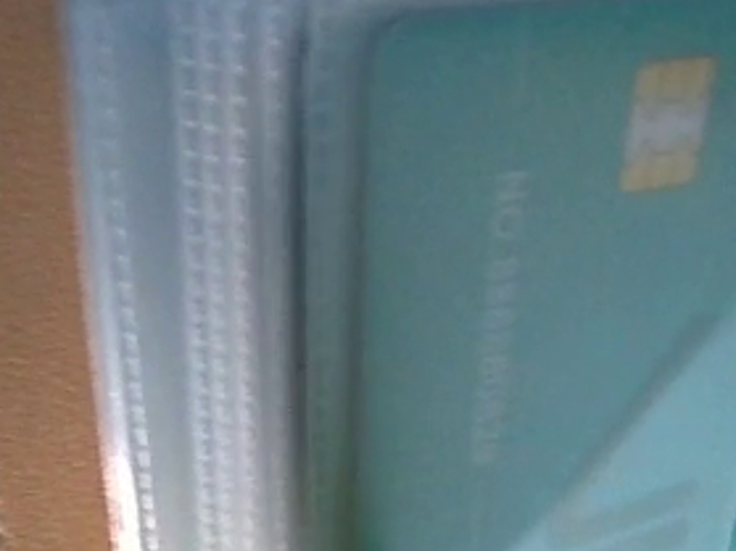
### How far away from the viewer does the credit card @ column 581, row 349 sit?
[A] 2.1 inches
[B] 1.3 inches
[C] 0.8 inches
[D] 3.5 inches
D

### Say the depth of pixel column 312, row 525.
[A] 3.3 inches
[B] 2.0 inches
A

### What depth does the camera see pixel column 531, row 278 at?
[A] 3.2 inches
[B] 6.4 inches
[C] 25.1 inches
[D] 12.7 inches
A

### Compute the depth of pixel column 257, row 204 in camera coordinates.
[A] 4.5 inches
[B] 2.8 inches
B

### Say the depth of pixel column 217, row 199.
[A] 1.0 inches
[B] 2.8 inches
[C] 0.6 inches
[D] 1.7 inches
B

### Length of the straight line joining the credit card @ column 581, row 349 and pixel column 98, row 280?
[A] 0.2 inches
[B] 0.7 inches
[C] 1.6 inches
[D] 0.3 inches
C

